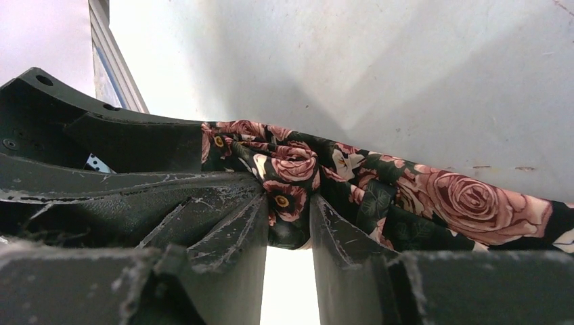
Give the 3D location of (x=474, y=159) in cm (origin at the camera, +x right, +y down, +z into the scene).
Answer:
(6.1, -0.1, 9.5)

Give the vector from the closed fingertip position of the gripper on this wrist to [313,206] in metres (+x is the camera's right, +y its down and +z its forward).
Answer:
(0.011, 0.000, -0.028)

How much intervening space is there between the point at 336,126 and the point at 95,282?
0.378 ft

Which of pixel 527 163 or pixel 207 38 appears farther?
pixel 207 38

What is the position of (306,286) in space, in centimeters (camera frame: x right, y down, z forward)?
(1.1, 8.2, 19.3)

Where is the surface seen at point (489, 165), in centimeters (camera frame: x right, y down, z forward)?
(6.4, 0.1, 9.2)

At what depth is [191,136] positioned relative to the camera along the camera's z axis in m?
0.172

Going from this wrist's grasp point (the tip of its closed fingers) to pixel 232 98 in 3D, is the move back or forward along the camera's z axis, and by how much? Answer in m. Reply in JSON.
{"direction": "forward", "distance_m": 0.045}

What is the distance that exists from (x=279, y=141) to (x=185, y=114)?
0.149m

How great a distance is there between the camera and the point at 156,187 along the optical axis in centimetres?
11.8

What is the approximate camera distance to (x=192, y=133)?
0.561ft

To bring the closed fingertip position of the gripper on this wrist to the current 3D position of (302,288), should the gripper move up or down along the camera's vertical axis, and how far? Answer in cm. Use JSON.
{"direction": "down", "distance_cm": 6.7}

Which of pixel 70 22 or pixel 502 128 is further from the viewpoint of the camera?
pixel 70 22

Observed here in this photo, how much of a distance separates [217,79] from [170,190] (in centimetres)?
10.7

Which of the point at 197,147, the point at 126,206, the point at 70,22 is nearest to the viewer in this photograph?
the point at 126,206

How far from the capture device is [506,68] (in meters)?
0.082

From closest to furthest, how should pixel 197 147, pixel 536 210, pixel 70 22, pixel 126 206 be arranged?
pixel 536 210
pixel 126 206
pixel 197 147
pixel 70 22

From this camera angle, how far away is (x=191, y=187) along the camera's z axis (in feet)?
0.399

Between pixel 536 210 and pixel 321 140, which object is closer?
pixel 536 210

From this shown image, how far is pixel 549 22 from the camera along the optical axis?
7.3cm

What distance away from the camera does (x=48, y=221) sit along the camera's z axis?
0.108m

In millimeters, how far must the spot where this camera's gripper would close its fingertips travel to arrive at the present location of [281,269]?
86

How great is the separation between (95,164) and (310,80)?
133mm

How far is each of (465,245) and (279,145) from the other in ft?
0.270

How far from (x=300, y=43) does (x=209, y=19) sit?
86 mm

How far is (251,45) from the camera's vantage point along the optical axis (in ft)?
0.538

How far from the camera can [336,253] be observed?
73mm
